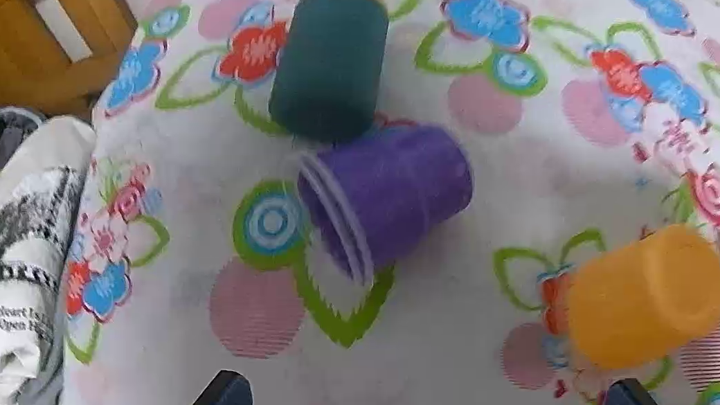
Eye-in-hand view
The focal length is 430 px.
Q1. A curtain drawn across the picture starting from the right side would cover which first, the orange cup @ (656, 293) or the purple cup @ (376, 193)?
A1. the orange cup

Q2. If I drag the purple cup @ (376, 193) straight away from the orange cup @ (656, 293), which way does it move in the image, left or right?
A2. left

